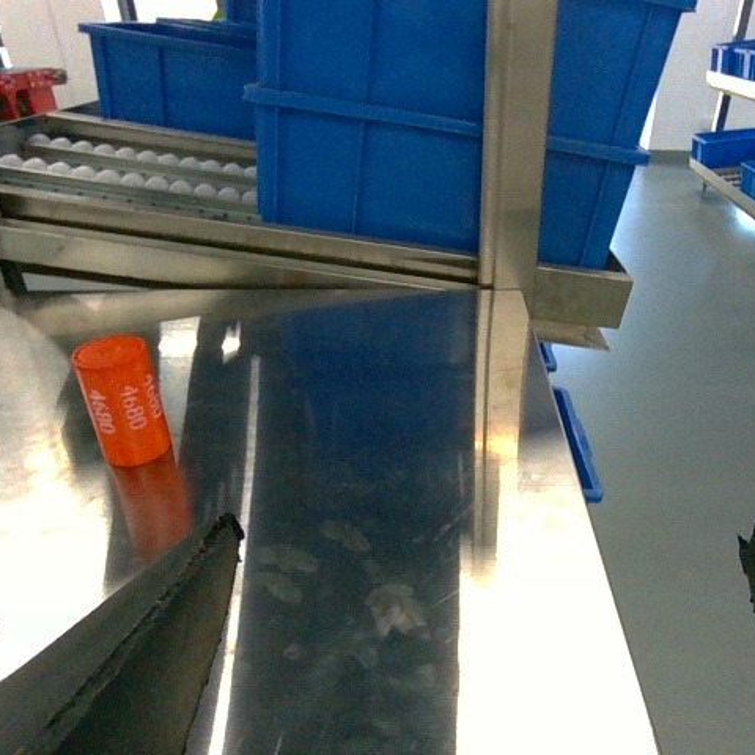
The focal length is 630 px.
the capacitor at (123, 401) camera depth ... 16.6 in
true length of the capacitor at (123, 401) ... 3.7 in
